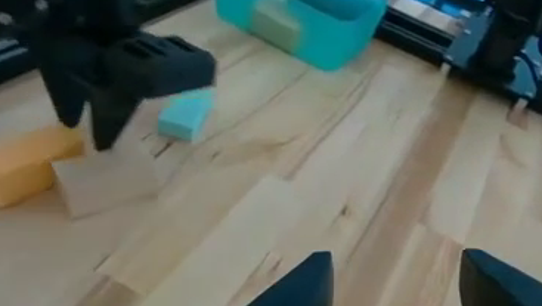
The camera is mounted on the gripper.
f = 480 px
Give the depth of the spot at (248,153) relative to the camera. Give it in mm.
431
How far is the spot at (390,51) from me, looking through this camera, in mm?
630
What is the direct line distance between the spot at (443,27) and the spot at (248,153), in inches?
17.1
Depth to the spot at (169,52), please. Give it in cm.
28.5
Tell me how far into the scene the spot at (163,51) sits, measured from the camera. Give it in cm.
28.7
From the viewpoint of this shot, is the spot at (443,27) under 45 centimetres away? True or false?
False.
